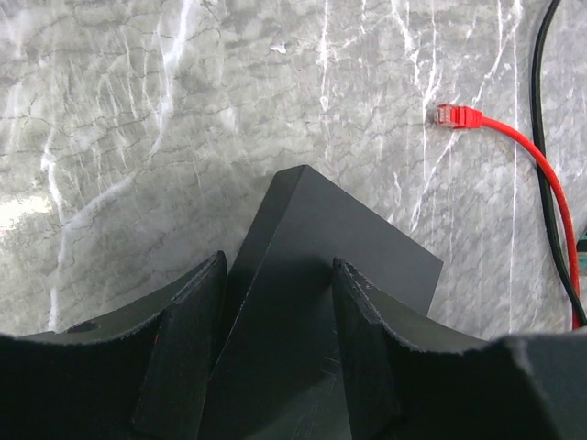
Input: how far to the red plug seen at (453, 116) from the fingertips
Measure in meters.
Output: 0.15
